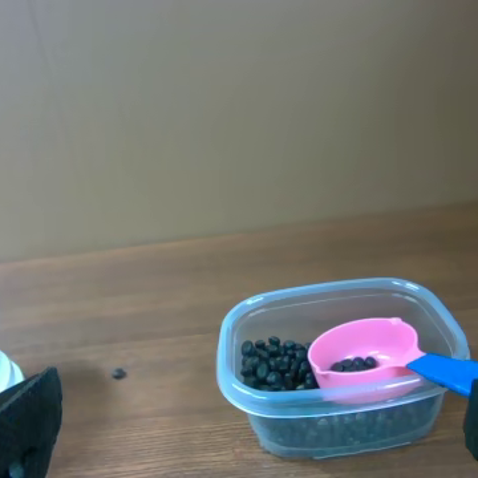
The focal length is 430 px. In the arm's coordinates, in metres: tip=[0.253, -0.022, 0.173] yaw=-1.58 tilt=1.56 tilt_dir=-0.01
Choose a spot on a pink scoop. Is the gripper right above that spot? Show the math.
Pink scoop: pixel (383, 339)
Where the gripper would land: below the image
Error right in the image ≈ 0.067 m
Error up in the image ≈ 0.185 m
Image right, in the arm's axes = (cos(yaw), sin(yaw)) = (cos(-1.58), sin(-1.58)) = (-0.009, -1.000)
Image up, in the arm's axes = (-sin(yaw), cos(yaw)) = (1.000, -0.009)
Move = error right × image right + error up × image up = 0.067 × (-0.009, -1.000) + 0.185 × (1.000, -0.009) = (0.184, -0.069) m
Goal = tip + move = (0.253, -0.022) + (0.184, -0.069) = (0.437, -0.091) m
Distance to move = √(0.184² + (-0.069)²) = 0.197 m
Lined up (within 0.02 m)? 0.197 ≥ 0.02, so no
